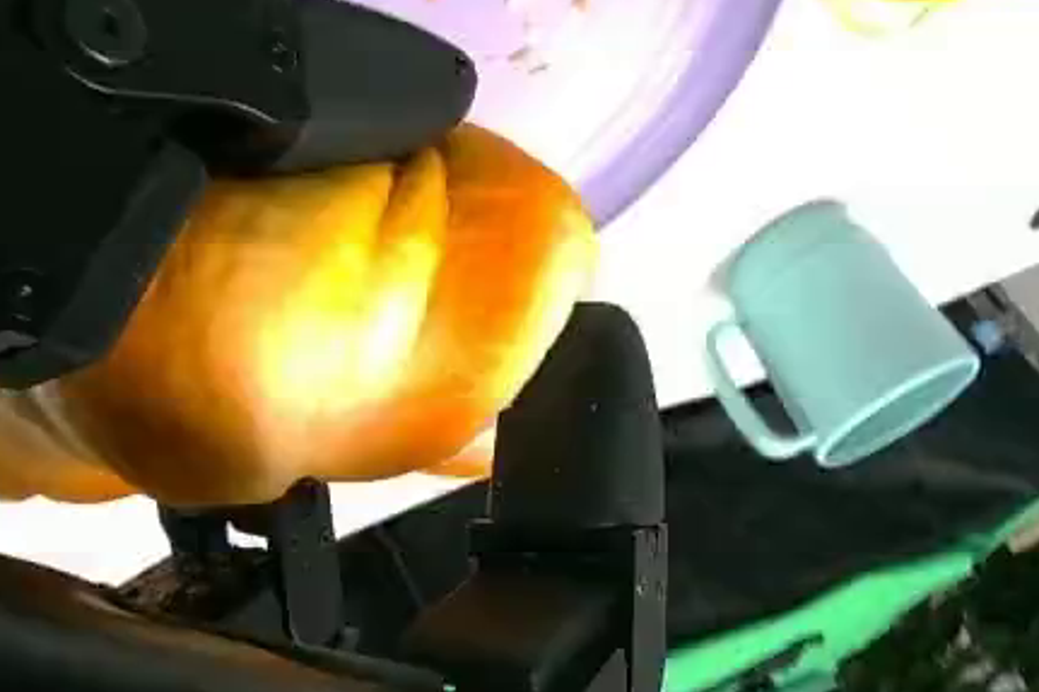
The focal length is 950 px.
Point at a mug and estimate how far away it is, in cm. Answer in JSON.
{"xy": [864, 360], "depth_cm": 38.7}
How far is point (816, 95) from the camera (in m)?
0.342
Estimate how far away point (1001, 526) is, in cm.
92.0
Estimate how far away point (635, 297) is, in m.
0.415
